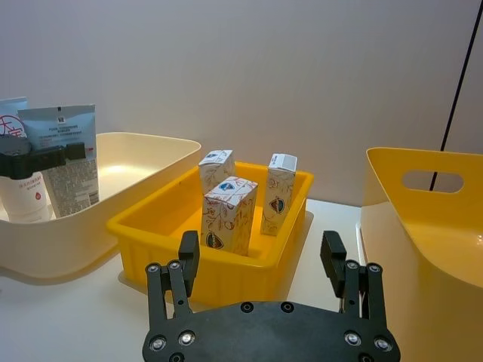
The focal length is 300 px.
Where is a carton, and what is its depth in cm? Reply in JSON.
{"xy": [282, 166], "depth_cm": 37.3}
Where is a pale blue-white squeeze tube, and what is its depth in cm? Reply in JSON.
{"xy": [53, 126], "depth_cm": 33.2}
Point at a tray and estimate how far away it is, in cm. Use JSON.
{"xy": [262, 275], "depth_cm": 25.2}
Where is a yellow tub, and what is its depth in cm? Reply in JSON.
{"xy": [423, 234], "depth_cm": 42.7}
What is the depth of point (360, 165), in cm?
48.4
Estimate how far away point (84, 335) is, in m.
0.262
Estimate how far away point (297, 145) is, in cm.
50.9
